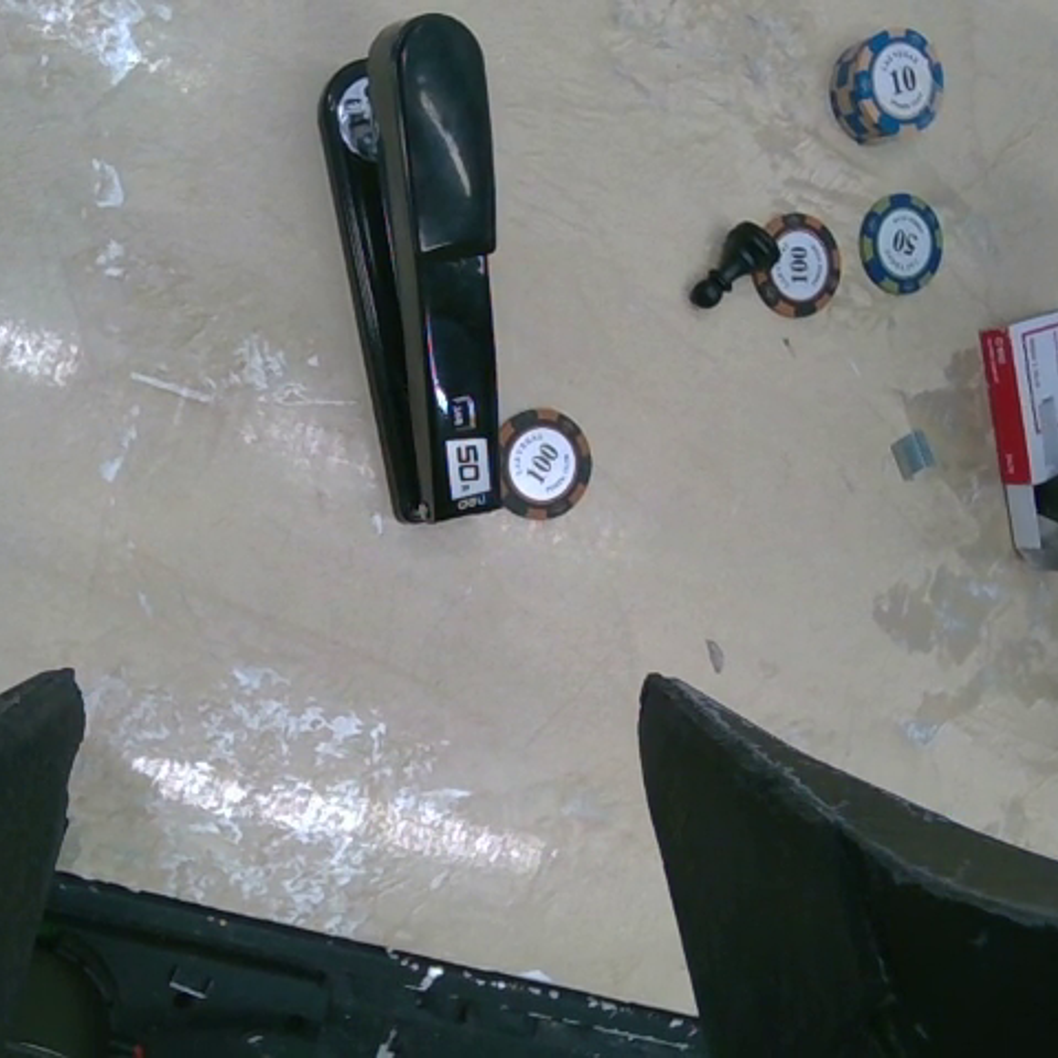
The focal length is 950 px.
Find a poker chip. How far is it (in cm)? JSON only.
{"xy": [543, 439], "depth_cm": 34.0}
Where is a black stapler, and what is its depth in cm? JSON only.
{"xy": [406, 133], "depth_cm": 25.3}
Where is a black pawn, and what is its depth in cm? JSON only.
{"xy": [750, 252], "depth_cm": 34.8}
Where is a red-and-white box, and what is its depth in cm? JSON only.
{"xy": [1030, 351], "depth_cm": 38.8}
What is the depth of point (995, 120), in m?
0.391
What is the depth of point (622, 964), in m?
0.371
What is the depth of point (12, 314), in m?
0.289
